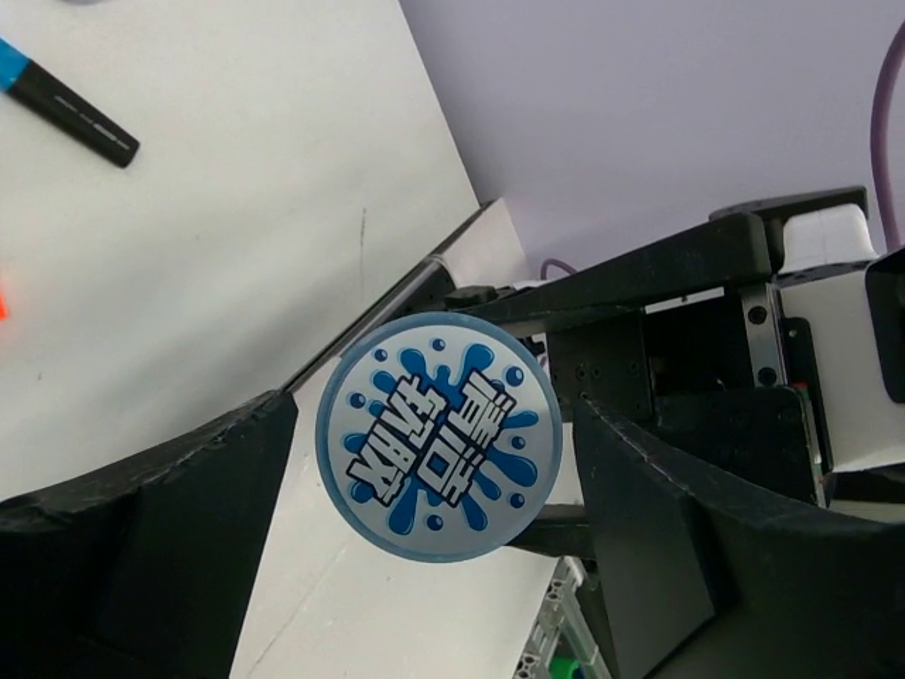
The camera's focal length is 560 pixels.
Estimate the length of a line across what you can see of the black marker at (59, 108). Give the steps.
Physical size ≈ 2.3 cm
Opposite edges: (51, 121), (71, 92)
Apparent size = √((71 - 51)² + (121 - 92)²) = 35 px
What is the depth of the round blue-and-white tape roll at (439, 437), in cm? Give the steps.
Physical size ≈ 6.3 cm
Opposite edges: (438, 313), (438, 560)
Apparent size = 560 - 313 = 247 px
Depth = focal length · physical size / apparent size = 560 · 6.3 / 247 = 14.3 cm
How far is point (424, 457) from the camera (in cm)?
14.3
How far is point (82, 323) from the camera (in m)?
0.354
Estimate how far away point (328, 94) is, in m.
0.548
